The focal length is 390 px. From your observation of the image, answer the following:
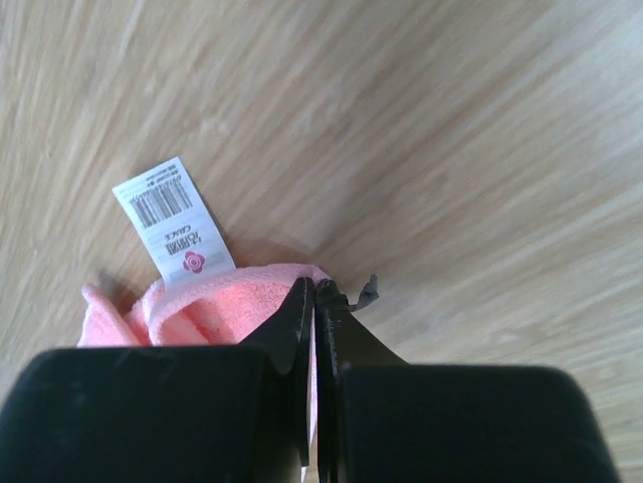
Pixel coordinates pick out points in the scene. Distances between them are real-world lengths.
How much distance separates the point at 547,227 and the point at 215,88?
112mm

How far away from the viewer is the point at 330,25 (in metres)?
0.109

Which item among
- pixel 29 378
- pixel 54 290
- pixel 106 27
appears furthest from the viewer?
pixel 54 290

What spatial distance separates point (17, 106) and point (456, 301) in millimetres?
198

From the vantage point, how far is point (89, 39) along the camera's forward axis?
0.454 feet

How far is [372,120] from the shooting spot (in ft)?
0.382

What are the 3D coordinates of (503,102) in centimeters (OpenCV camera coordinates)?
(4.7, -3.6, 10.2)

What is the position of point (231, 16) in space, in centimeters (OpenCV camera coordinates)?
(-2.8, -6.8, 11.8)

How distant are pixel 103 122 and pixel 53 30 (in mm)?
34

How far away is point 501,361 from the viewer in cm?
14.1

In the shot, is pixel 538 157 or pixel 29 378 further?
pixel 538 157

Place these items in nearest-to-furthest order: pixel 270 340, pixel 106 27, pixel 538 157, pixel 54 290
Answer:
pixel 270 340
pixel 538 157
pixel 106 27
pixel 54 290

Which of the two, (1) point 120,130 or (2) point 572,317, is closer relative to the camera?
(2) point 572,317

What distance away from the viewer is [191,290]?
0.539 ft

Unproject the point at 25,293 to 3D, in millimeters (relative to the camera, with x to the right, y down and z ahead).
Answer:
(-189, 33, 247)

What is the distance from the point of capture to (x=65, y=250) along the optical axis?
0.207 metres

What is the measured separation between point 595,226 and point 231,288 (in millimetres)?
128

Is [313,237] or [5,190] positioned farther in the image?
[5,190]

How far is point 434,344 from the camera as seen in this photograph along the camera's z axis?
0.148 meters

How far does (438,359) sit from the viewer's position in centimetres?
15.2

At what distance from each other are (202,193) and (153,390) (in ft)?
0.405

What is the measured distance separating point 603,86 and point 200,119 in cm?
11.9

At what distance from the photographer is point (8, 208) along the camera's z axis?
0.208 meters
